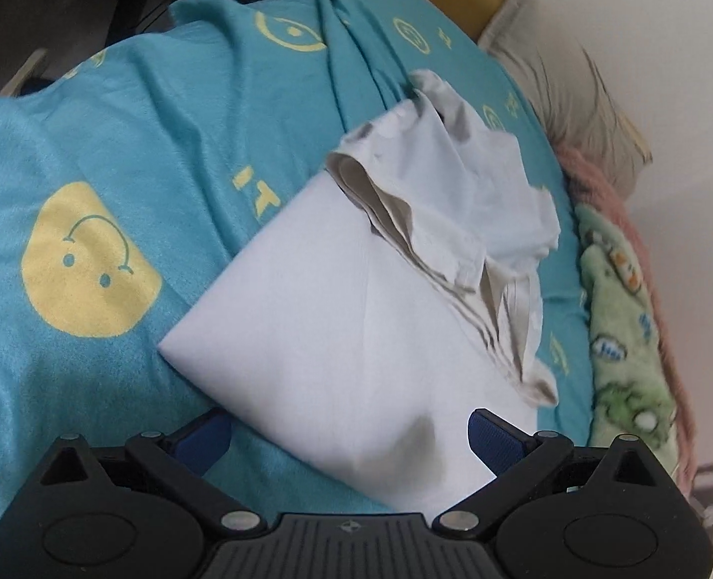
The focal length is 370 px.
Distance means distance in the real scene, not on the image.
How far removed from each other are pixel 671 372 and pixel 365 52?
2.575 feet

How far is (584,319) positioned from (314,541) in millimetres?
679

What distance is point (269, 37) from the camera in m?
0.26

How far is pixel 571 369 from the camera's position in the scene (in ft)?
1.62

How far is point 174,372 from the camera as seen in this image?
138mm

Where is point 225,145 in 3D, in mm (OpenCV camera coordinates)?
(-74, -83, 194)

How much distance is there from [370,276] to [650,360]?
688mm

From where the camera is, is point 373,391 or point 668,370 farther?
point 668,370

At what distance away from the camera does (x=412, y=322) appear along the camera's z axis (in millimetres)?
225

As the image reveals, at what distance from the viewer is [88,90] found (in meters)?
0.16

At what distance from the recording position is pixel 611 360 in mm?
543

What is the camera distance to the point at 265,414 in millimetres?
147

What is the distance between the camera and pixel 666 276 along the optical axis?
0.88 m

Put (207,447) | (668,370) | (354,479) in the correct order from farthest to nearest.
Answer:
(668,370) → (354,479) → (207,447)

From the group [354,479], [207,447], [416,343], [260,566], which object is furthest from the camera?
[416,343]

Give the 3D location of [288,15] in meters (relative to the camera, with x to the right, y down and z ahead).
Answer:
(-0.066, -0.278, 0.298)

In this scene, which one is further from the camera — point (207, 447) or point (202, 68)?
point (202, 68)

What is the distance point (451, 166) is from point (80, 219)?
0.27 meters

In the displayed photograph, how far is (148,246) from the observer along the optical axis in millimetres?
148

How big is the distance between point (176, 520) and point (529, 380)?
0.30 m

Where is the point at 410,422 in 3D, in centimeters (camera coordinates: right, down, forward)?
(3.0, 7.2, 19.4)

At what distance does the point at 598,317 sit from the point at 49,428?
0.74m

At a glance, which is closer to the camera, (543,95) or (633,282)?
(633,282)
